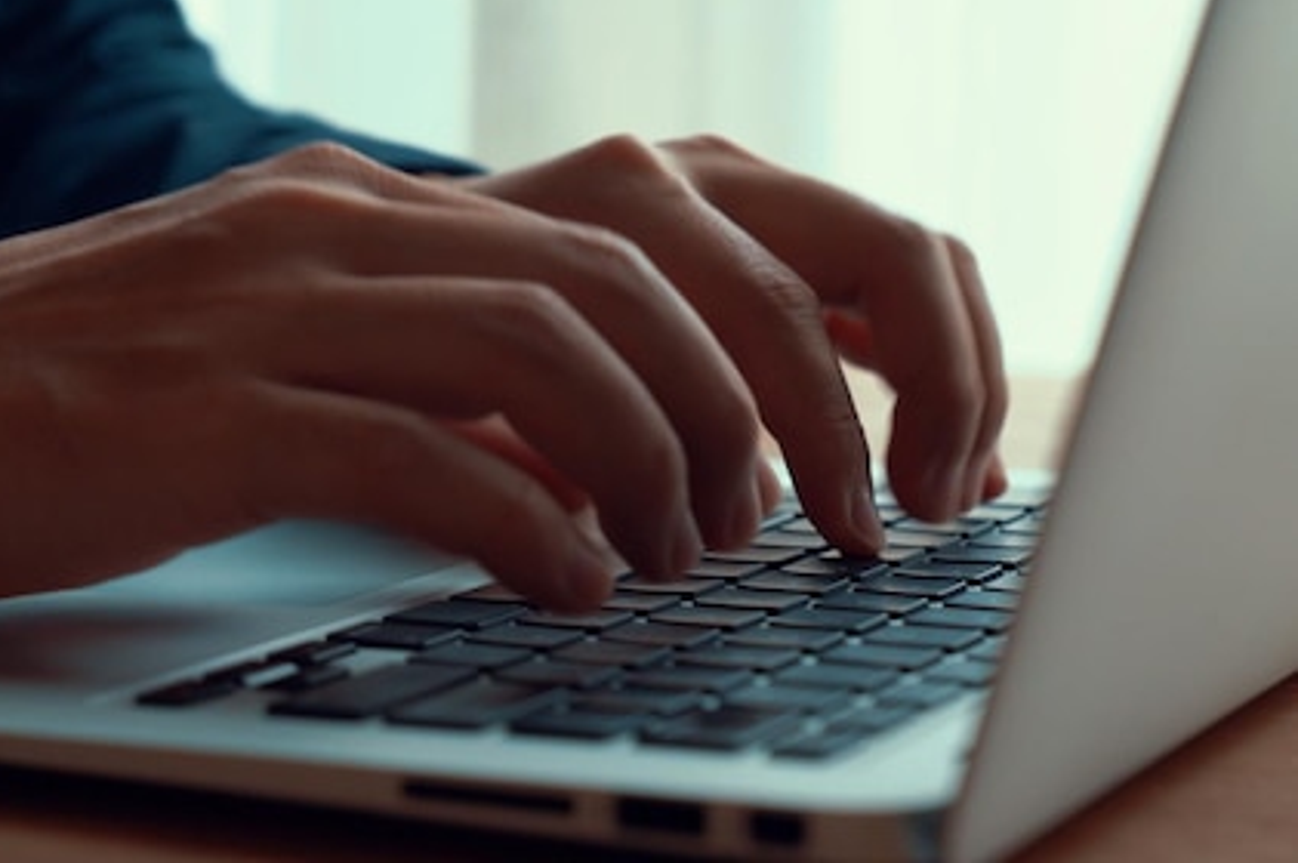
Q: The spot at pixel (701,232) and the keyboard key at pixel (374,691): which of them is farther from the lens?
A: the spot at pixel (701,232)
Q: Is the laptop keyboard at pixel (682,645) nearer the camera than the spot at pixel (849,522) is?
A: yes
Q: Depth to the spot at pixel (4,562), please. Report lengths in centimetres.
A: about 55.7 cm
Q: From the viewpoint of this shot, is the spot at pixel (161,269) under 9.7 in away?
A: no
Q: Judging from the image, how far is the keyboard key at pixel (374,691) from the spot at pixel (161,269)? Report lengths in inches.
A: about 4.0 in
